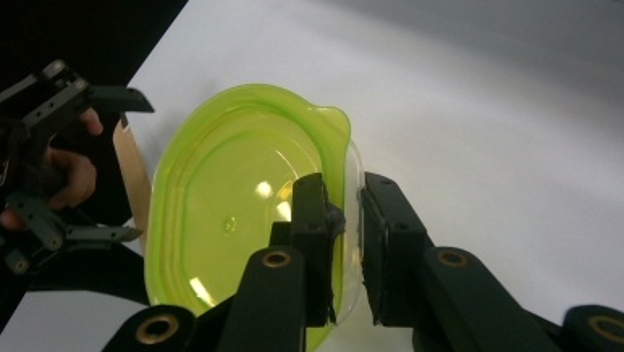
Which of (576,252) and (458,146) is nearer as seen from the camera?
(576,252)

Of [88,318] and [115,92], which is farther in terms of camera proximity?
[88,318]

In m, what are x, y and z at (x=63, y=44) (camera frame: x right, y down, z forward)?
(-0.487, -0.259, 0.688)

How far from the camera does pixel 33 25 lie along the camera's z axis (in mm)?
686

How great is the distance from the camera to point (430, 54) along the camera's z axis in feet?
0.61

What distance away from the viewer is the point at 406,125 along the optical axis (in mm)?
178

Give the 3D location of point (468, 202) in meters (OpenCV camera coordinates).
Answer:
(0.065, 0.011, 0.146)

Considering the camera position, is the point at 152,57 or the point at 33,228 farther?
the point at 152,57

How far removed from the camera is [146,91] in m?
0.39

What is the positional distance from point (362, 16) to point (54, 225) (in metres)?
0.24

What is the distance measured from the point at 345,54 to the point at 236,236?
13.3 cm

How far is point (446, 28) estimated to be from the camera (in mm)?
185

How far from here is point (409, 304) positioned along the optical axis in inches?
3.06

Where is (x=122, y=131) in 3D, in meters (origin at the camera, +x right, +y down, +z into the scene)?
(-0.216, -0.051, 0.399)

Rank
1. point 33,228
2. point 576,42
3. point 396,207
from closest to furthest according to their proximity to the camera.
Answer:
1. point 396,207
2. point 576,42
3. point 33,228

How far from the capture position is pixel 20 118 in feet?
0.80

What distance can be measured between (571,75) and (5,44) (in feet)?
3.12

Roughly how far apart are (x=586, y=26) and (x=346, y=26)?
5.17 inches

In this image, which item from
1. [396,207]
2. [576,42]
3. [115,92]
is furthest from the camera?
[115,92]

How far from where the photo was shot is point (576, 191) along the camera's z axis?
0.12 meters

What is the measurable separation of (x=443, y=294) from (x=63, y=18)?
2.744ft

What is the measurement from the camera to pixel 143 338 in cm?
5.3

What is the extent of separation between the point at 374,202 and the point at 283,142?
0.271ft
